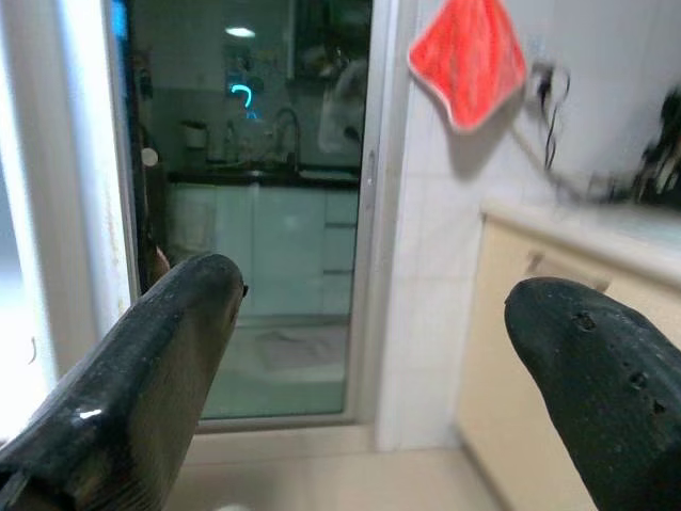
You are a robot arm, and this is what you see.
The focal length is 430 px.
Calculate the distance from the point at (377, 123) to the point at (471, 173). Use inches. about 10 inches
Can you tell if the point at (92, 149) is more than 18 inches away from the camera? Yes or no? no
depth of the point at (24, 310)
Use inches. about 13 inches
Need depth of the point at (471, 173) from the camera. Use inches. about 38 inches
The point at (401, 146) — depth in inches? about 37 inches
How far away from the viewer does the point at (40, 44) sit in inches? about 10 inches
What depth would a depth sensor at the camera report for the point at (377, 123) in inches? about 39 inches
